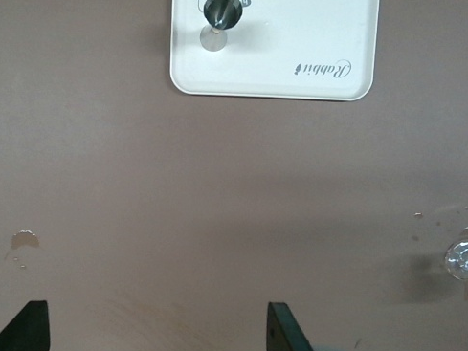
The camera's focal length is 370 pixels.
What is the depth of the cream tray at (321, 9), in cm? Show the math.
True span: about 31.2 cm
Opposite edges: (170, 21), (376, 26)
Span in the image = sqrt((376 - 170)^2 + (26 - 21)^2) = 206 px
Depth = focal length * true span / span in the image = 370 * 31.2 / 206 = 56.0 cm
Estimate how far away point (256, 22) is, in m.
0.554
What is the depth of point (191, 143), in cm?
57.3
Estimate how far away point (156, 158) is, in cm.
57.4
